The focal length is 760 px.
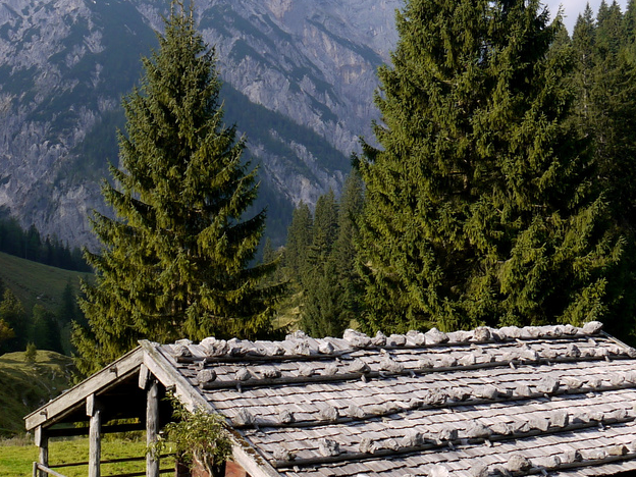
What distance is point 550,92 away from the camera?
28030 millimetres

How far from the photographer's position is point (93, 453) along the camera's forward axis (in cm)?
1761

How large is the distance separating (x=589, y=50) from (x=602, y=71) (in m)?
9.05

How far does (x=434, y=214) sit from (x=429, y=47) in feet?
20.8

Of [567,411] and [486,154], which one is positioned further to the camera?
[486,154]

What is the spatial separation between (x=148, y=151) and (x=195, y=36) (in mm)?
5303

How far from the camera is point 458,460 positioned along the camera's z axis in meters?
14.7

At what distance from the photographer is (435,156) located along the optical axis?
28344 mm

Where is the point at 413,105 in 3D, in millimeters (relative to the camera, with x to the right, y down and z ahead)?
(3456, -5088, 29344)

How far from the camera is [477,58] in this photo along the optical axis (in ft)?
95.1

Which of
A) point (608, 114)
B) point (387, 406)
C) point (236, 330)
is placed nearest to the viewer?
point (387, 406)

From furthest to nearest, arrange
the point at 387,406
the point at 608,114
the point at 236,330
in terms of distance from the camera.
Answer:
1. the point at 608,114
2. the point at 236,330
3. the point at 387,406

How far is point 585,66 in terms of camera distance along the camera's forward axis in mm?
51584

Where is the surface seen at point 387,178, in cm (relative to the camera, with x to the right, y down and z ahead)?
(243, -229, 2891)

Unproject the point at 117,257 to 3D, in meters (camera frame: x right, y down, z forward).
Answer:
(-7.51, 0.72, 27.94)

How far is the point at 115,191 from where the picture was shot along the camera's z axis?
2741cm

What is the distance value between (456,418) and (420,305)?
12.6 metres

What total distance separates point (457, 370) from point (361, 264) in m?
12.1

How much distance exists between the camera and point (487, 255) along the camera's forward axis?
2810cm

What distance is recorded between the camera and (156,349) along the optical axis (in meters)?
15.1

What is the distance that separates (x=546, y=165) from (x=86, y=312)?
17.5 m
